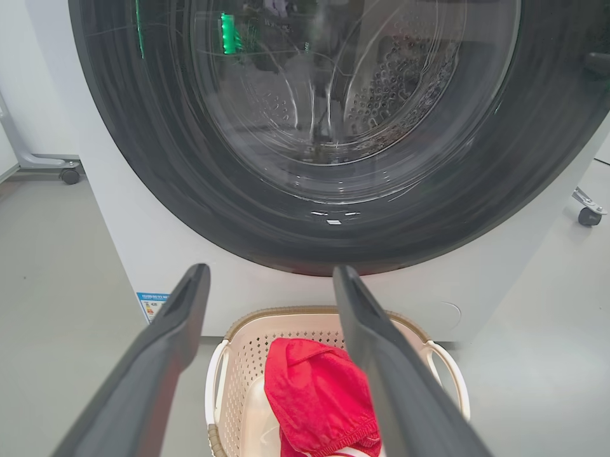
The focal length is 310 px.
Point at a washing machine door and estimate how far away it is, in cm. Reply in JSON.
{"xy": [315, 245], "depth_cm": 38.0}
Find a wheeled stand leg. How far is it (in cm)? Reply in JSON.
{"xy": [70, 174], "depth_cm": 110.8}
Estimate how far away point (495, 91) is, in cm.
30.6
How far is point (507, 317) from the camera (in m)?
0.647
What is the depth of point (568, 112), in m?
0.274
